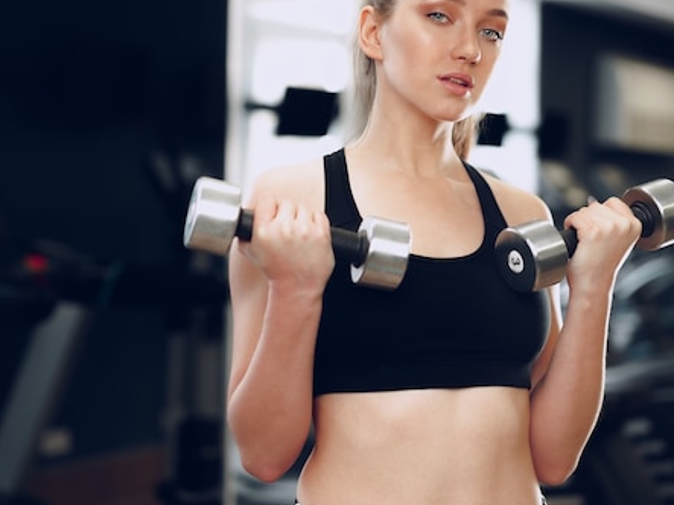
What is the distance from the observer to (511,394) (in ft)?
4.18

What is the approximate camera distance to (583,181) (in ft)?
21.9

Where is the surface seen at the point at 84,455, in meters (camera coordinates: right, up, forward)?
(-1.06, -0.86, 4.86)

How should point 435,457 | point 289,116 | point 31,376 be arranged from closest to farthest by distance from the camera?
point 435,457, point 289,116, point 31,376

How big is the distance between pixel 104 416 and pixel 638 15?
303cm

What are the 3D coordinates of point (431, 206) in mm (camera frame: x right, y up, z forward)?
(106, 52, 1314)

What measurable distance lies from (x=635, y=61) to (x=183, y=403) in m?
3.01

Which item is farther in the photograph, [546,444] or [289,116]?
[289,116]

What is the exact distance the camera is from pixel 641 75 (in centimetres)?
602

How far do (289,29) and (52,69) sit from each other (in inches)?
68.8

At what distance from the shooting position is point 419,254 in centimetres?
124

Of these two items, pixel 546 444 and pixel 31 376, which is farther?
pixel 31 376

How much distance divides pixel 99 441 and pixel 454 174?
383 cm

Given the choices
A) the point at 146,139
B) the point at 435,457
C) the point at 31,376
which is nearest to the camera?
the point at 435,457

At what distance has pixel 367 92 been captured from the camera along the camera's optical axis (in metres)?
1.41

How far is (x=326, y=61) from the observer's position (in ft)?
10.4

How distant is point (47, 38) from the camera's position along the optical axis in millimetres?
4671

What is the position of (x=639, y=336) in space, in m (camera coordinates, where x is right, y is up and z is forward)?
(1.34, -0.37, 5.22)

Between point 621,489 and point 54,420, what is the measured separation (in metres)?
2.33

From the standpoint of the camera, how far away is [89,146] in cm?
487

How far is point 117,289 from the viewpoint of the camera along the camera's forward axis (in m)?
3.93

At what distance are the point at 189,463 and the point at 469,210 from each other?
10.4 feet

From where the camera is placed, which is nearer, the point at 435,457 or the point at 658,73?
the point at 435,457
